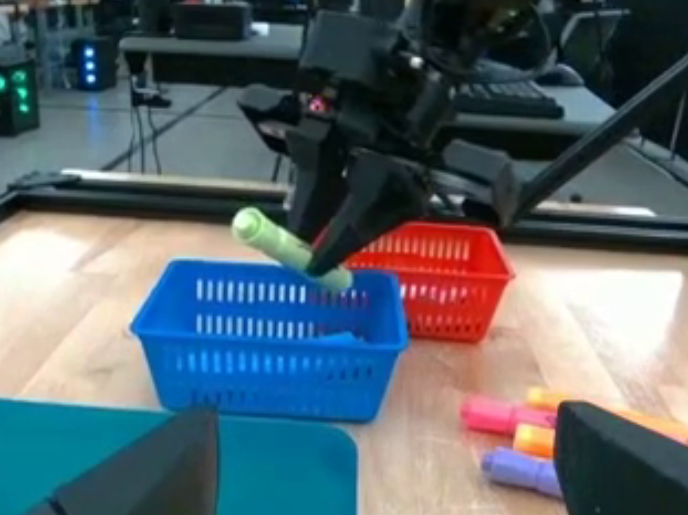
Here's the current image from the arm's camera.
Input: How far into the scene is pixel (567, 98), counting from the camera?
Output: 129.2 centimetres
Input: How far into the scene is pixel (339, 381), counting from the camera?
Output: 41.2 centimetres
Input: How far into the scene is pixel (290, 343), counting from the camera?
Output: 39.7 centimetres
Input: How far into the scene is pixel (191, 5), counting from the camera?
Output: 112.4 centimetres
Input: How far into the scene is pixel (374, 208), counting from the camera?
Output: 41.4 centimetres
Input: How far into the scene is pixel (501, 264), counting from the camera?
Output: 54.5 centimetres
